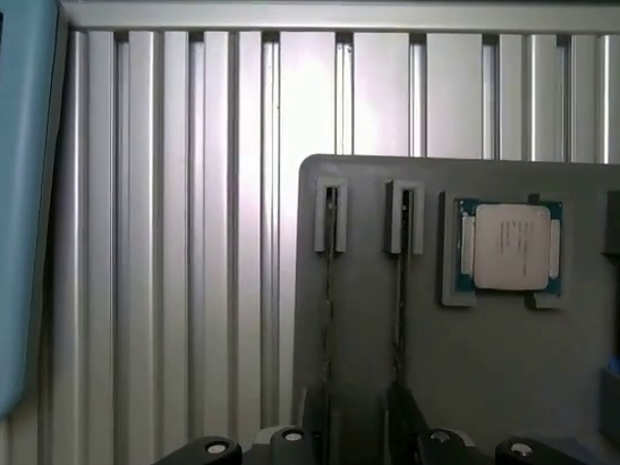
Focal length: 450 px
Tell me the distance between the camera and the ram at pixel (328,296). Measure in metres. 0.229
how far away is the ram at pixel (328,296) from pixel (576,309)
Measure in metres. 0.131
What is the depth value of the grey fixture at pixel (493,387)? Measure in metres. 0.230
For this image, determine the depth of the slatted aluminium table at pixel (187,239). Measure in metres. 0.242
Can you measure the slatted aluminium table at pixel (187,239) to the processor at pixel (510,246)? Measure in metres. 0.167
